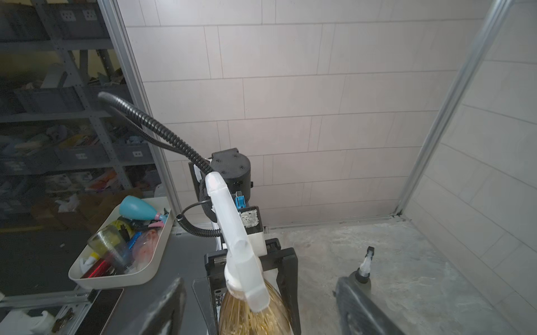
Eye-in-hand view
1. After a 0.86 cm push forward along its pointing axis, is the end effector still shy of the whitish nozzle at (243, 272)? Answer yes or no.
yes
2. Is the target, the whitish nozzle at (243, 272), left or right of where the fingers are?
left
